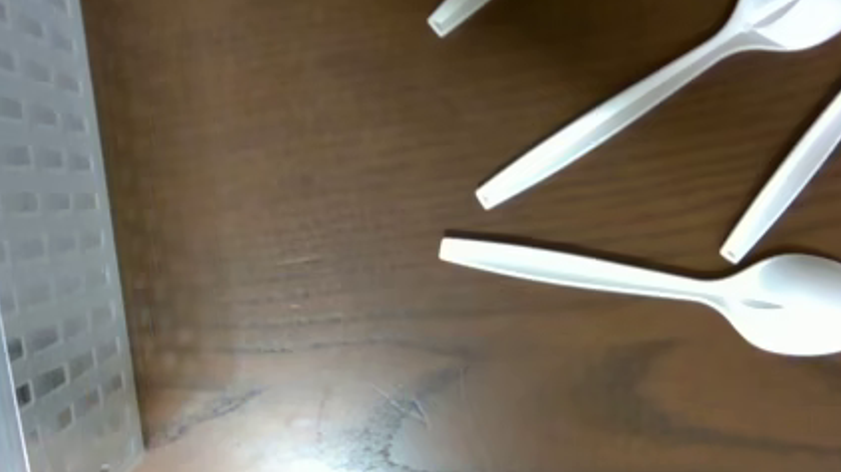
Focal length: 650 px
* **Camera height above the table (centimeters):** 24
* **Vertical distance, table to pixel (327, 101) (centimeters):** 0
